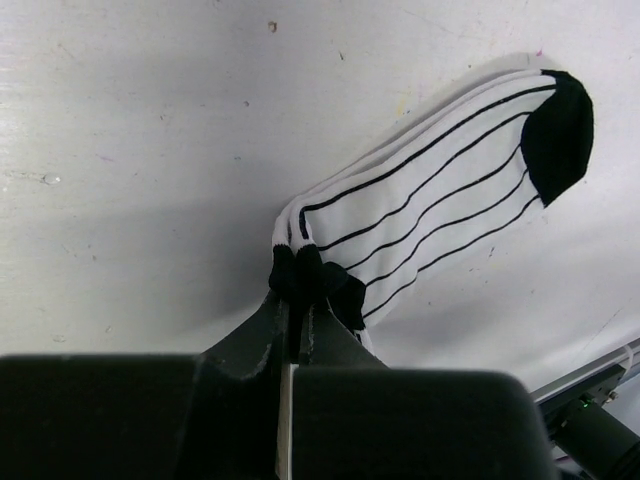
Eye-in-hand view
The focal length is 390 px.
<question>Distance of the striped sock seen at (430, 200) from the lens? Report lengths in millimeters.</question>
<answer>Estimated at 173 mm.</answer>
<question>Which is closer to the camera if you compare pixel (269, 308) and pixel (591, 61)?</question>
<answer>Pixel (269, 308) sits closer.</answer>
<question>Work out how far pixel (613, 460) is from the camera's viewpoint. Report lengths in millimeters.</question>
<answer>I'd estimate 372 mm.</answer>
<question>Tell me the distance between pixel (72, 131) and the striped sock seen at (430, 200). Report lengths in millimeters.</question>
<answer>I get 135 mm.</answer>
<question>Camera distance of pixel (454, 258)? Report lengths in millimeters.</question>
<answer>Maybe 204 mm.</answer>
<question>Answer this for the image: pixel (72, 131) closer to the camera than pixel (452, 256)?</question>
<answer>Yep.</answer>
